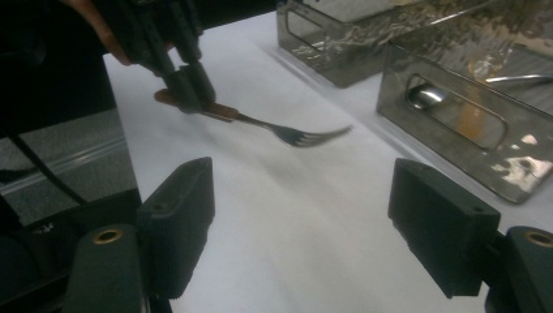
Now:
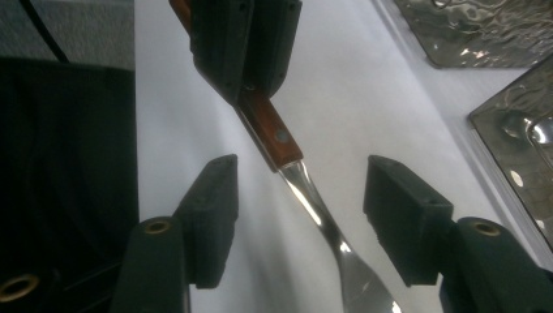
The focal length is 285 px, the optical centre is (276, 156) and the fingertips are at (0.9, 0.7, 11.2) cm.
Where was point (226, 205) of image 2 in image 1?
[194, 211]
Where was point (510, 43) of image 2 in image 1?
[382, 51]
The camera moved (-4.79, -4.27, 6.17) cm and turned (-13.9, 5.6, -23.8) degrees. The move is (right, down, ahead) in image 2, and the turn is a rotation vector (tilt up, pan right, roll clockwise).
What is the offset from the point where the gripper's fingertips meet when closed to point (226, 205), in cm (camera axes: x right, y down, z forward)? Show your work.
Same point in image 1: (194, 211)
Lens distortion: small
With the camera's turn undone = (194, 211) rotated by (13.9, -5.6, 23.8) degrees = (162, 99)
Disparity in y = 99 − 205 = -106 px
Pixels from centre = 99 − 156 = -57 px
Depth = (focal length × move down − pixels from centre × move ahead) ÷ disparity = (285 × (-4.27) − (-57) × 6.17) ÷ (-106) = (-1216.95 − (-351.69)) ÷ (-106) = -865.26 ÷ (-106) = 8.2 cm
Right of the camera = (x − centre x) × depth ÷ focal length = (226 − 276) × 8.2 ÷ 285 = -1.4 cm
Down from the camera = (y − centre y) × depth ÷ focal length = (205 − 156) × 8.2 ÷ 285 = 1.4 cm
Offset = (right, down, depth) − fingertips = (-1.4, 1.4, 8.2) − (0.9, 0.7, 11.2) = (-2.3, 0.7, -3.0) cm
Between the fingers? maybe
